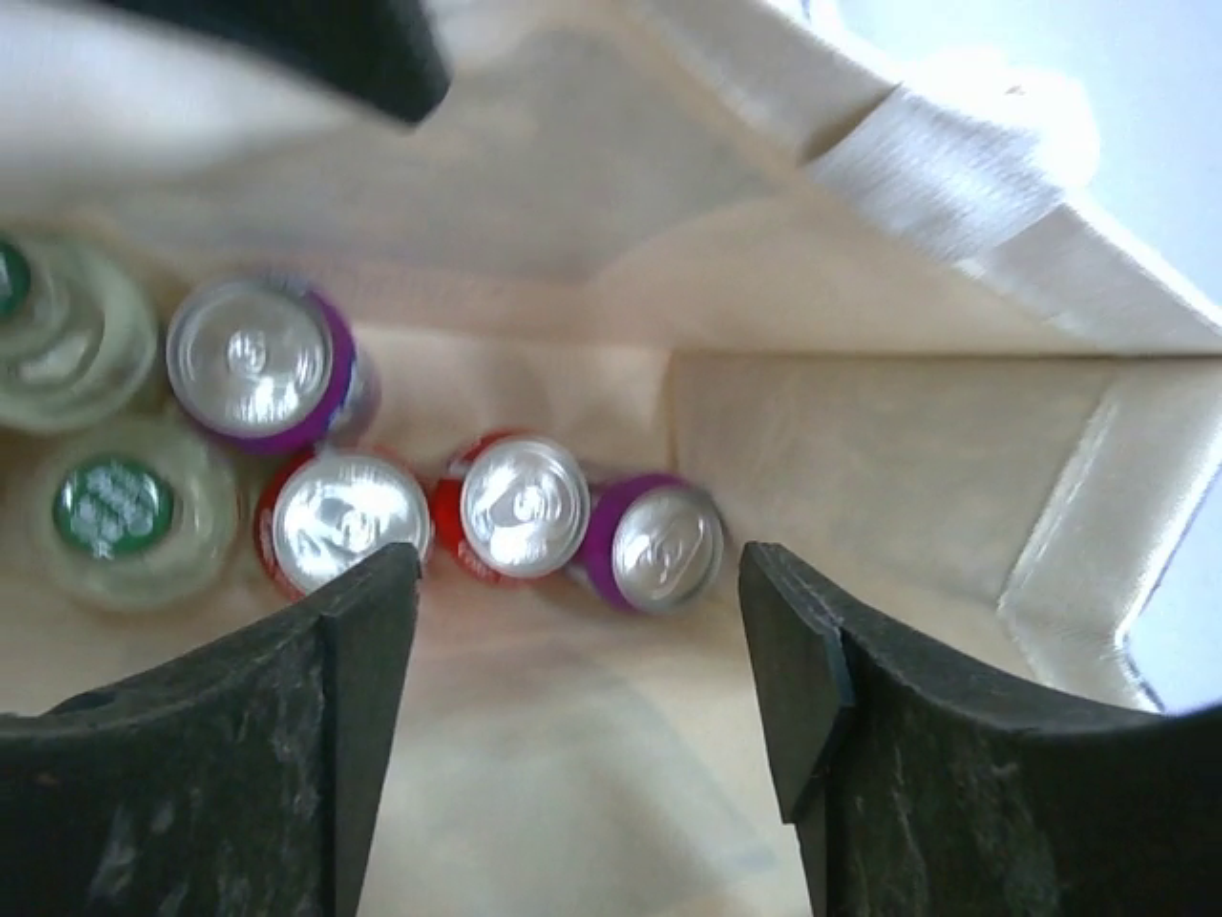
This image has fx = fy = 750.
1. Putting the purple can at (270, 371) and the red can at (510, 495) in a lunchbox without changing their sideways order in the image, on which side does the red can at (510, 495) end up: right or left?
right
2. If this photo were mirrored left-to-right, would the purple can at (270, 371) then appear to the left of the red can at (510, 495)?
no
